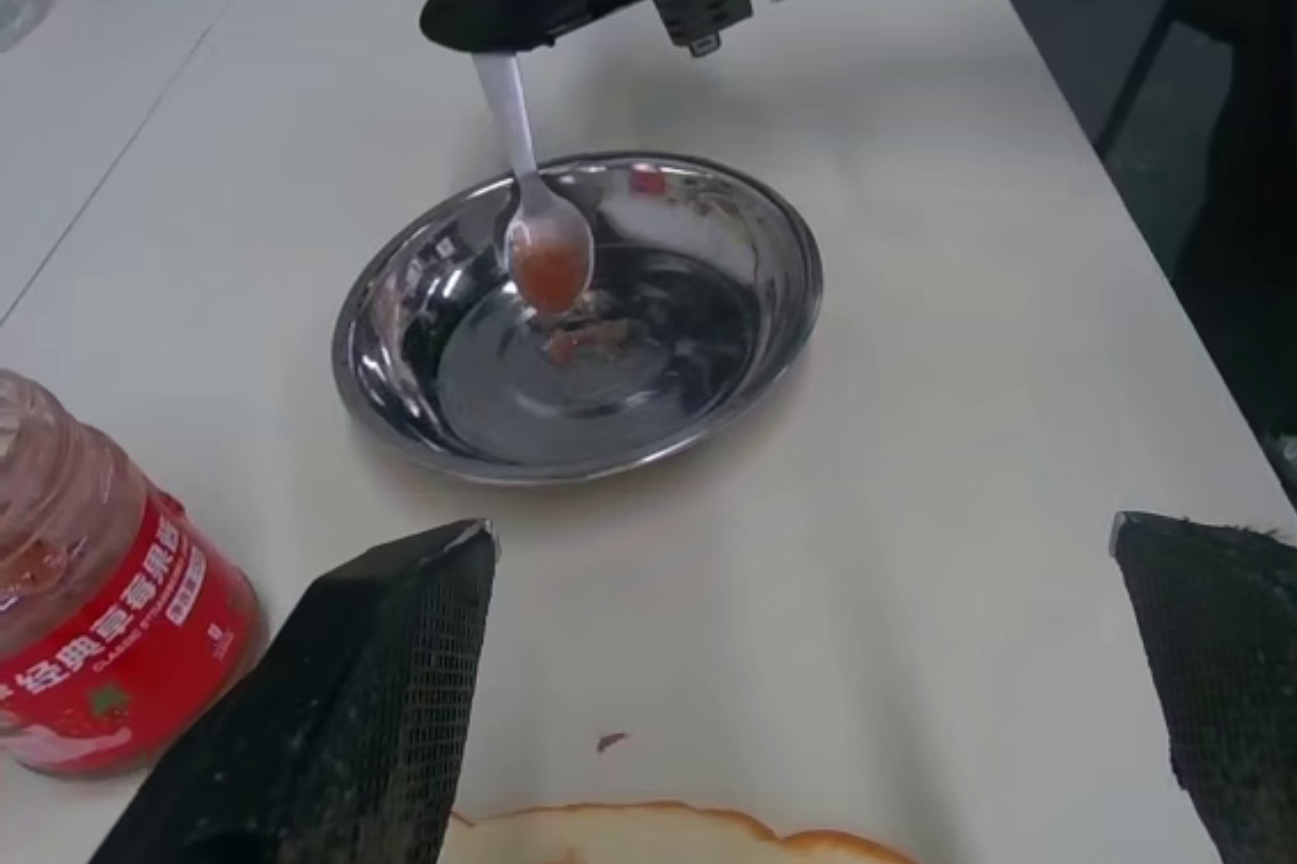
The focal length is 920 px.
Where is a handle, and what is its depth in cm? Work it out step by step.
Location: (496, 69)
Edges: (494, 55), (530, 175)
Size in the image = sqrt((530 - 494)^2 + (175 - 55)^2) = 125 px
Real size: about 3.7 cm
Distance from the camera = focal length * real size / size in the image = 920 * 3.7 / 125 = 27.2 cm
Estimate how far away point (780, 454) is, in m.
0.244
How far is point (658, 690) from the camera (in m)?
0.204
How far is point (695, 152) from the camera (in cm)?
34.3
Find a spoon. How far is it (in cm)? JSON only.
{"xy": [546, 237], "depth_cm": 28.1}
